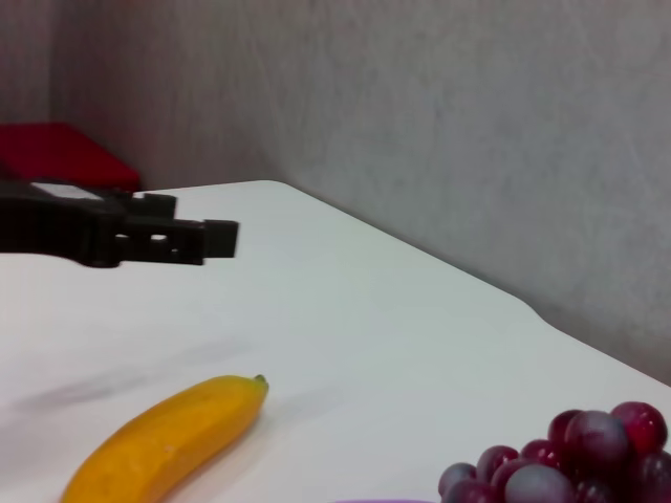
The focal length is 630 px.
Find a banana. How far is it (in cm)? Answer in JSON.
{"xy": [171, 439], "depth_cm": 32.4}
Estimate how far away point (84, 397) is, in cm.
39.4
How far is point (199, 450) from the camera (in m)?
0.335
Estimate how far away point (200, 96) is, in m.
1.039
